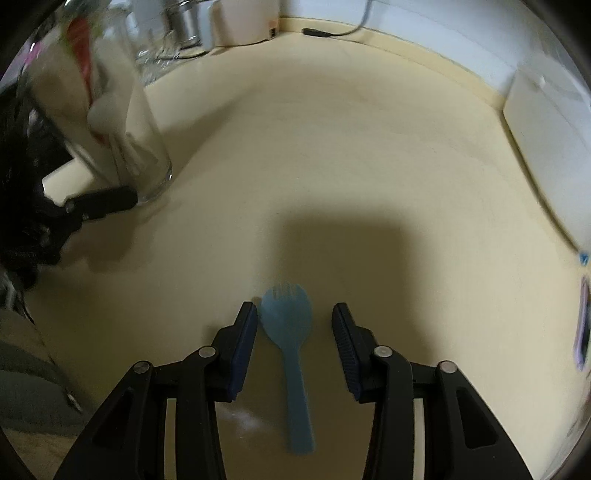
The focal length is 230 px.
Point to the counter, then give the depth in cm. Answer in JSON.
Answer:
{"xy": [351, 166], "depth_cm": 19.5}

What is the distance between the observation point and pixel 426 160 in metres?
0.20

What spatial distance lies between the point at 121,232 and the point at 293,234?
0.16 m

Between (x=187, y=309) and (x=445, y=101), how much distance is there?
0.47 m

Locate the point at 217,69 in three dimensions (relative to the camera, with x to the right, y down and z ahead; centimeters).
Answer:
(-12.6, -31.0, 27.8)

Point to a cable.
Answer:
[316,33]

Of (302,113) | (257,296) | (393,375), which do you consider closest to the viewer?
(393,375)

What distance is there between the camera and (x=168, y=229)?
17.4 centimetres

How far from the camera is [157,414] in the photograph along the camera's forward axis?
0.179ft

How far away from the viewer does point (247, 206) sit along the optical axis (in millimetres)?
180

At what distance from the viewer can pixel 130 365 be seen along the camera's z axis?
133 millimetres

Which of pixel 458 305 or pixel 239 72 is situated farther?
pixel 239 72

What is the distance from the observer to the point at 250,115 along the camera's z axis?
0.22 meters

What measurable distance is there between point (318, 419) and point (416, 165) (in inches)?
9.62

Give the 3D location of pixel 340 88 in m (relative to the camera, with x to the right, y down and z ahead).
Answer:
(0.066, -0.223, 0.247)

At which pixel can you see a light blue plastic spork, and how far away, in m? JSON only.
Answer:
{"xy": [290, 350], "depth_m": 0.137}

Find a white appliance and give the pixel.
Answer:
(546, 136)

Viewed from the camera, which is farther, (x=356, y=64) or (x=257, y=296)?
(x=356, y=64)

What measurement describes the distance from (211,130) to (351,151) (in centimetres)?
15.1

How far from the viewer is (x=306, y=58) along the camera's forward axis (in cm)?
28.7

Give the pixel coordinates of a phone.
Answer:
(583, 325)

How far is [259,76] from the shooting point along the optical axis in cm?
25.9
